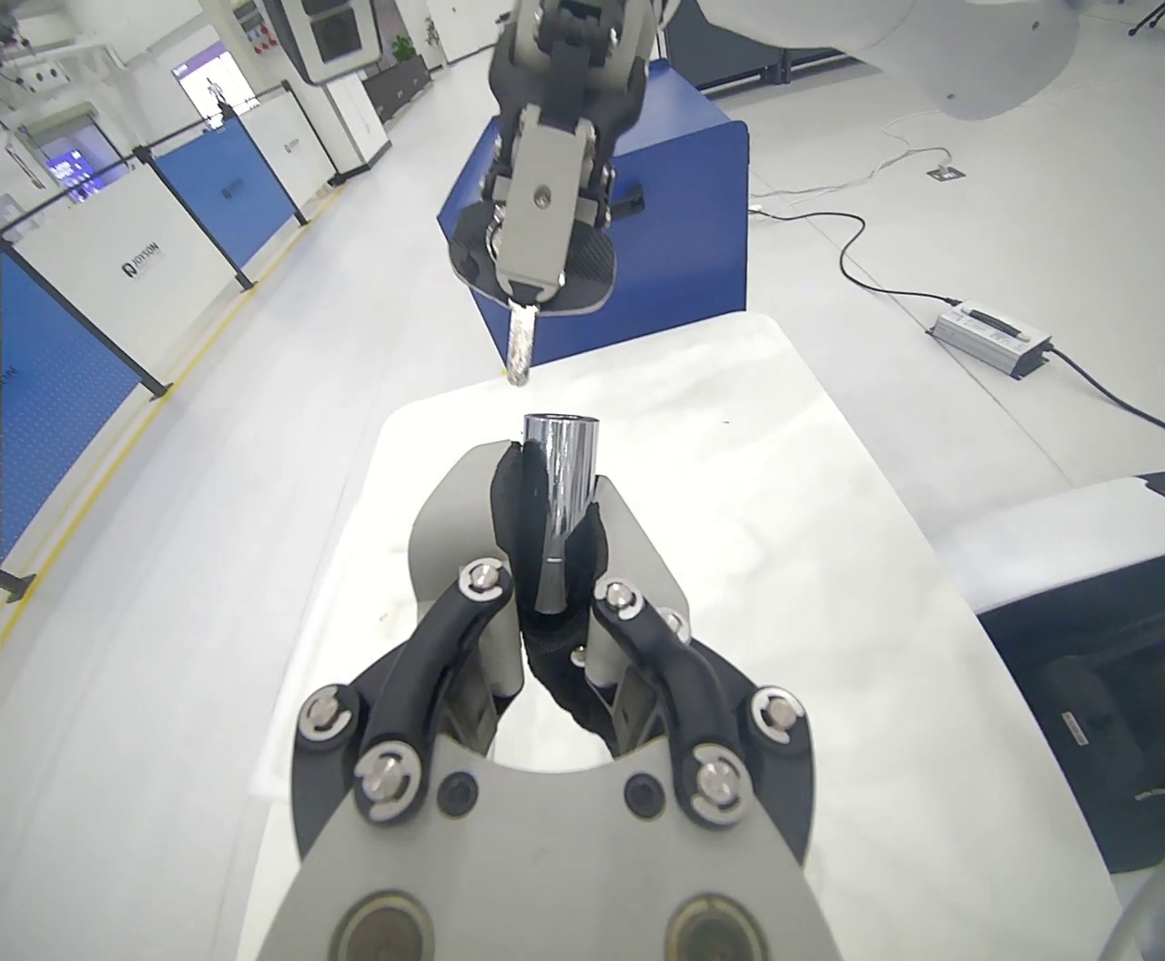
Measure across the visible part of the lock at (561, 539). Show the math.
Physical size ≈ 5.0 cm
Edge pixels: (561, 414), (561, 611)
Apparent size = 611 − 414 = 197 px
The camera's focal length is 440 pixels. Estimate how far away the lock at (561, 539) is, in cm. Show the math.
Distance from the camera = focal length × physical size / apparent size = 440 × 5.0 / 197 = 11.2 cm
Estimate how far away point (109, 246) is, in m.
2.59
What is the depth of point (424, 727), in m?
0.07
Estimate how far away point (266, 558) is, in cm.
150.4
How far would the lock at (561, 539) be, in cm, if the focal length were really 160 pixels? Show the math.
Distance from the camera = focal length × physical size / apparent size = 160 × 5.0 / 197 = 4.1 cm
